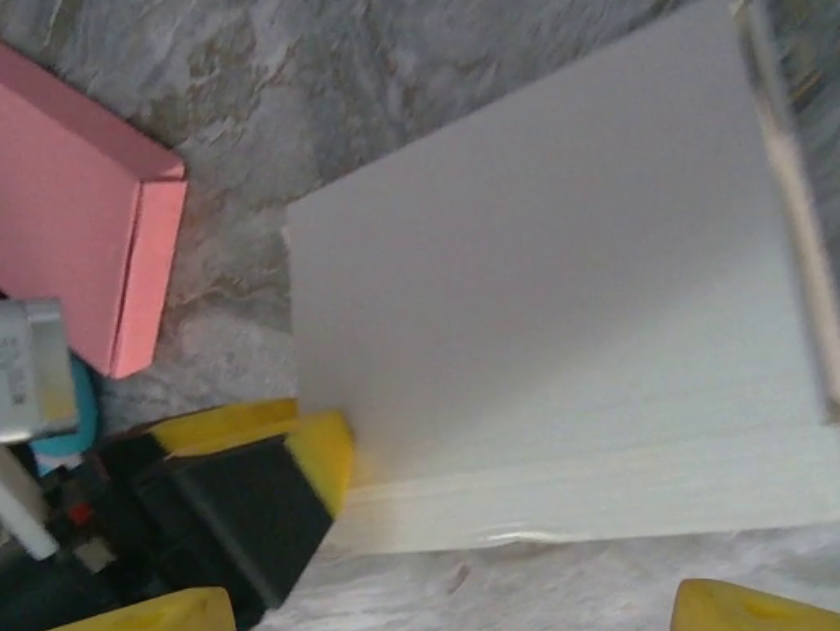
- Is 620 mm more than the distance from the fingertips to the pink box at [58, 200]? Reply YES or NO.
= YES
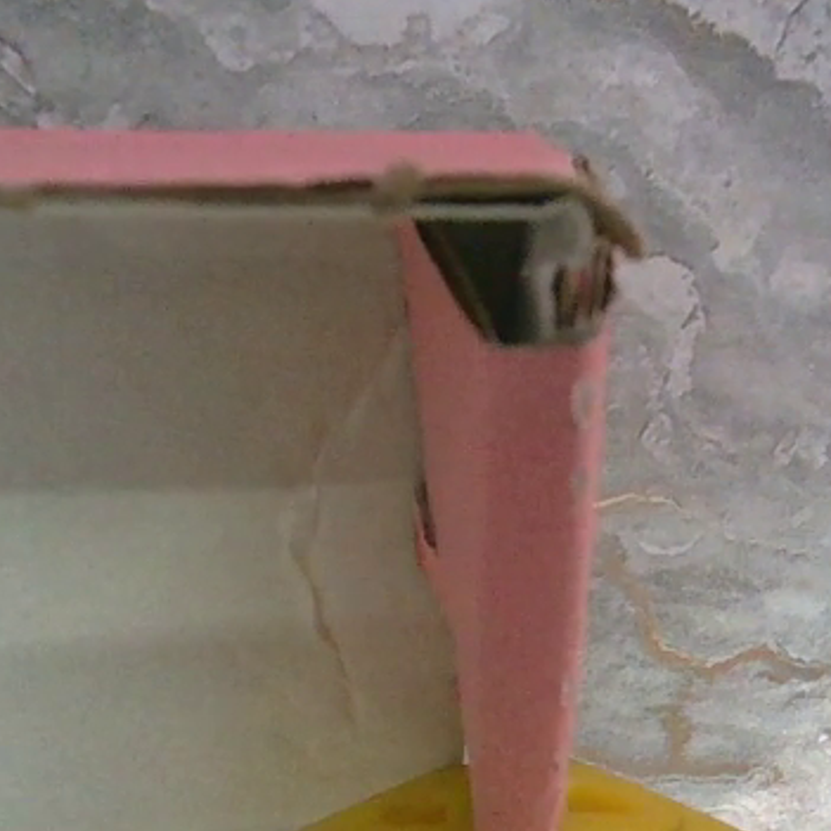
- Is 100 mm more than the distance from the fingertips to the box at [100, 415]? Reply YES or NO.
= YES
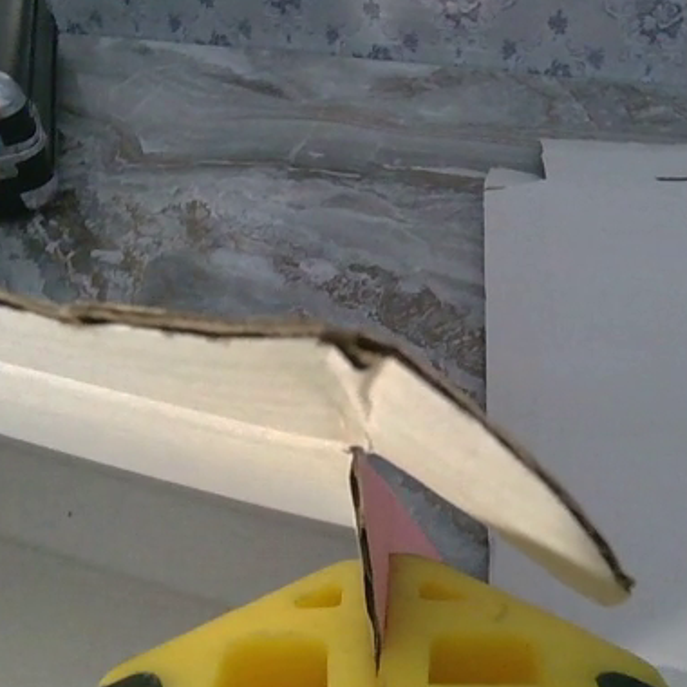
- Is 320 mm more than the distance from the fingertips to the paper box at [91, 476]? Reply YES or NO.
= YES
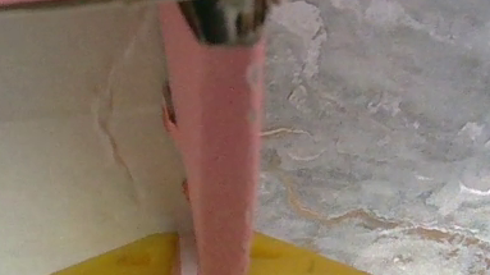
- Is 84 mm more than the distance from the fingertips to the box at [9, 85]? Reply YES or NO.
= YES
